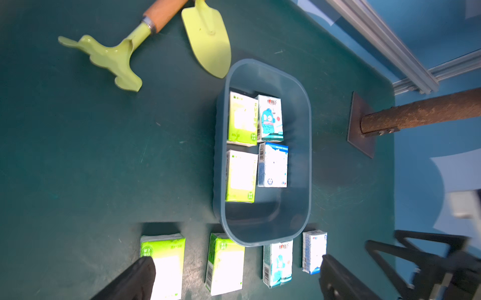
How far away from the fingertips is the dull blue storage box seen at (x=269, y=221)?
8.5in
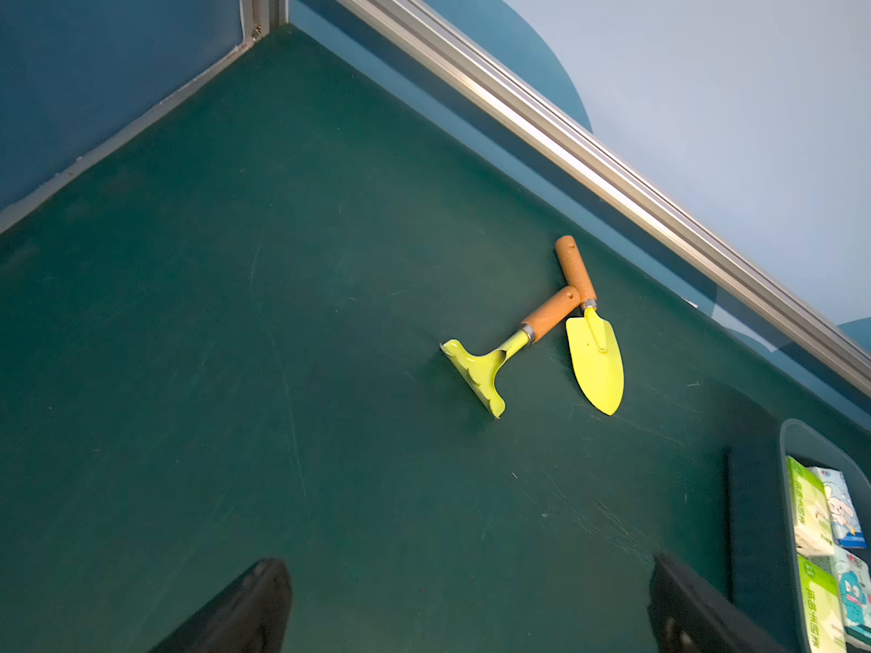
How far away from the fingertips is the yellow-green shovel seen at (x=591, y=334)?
11.7in
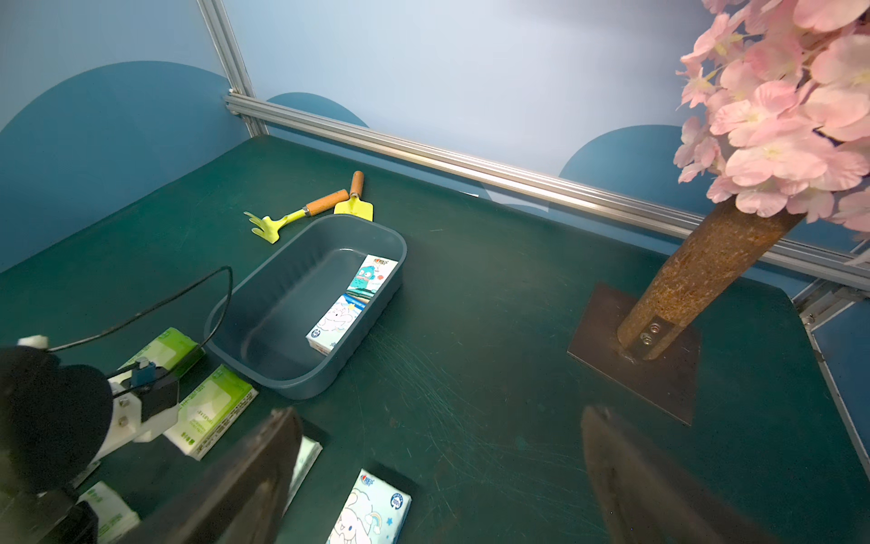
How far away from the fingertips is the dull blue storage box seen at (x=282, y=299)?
15.9in
